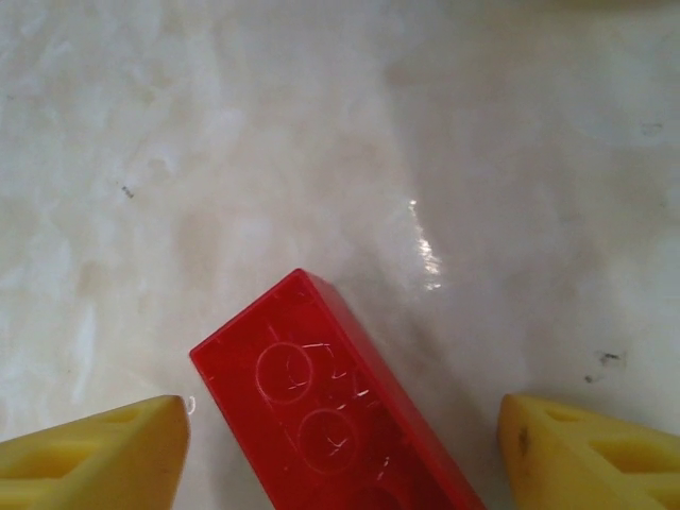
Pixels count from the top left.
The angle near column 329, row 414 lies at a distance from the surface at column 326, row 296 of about 1 inch.
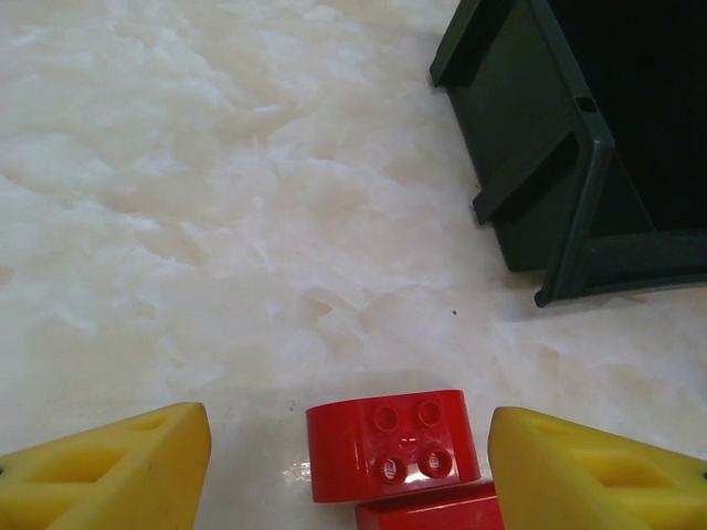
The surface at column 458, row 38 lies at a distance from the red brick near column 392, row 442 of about 8 inches.
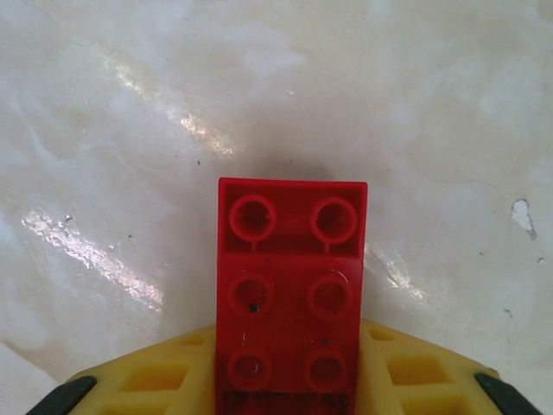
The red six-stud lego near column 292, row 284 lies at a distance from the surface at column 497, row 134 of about 3 inches.
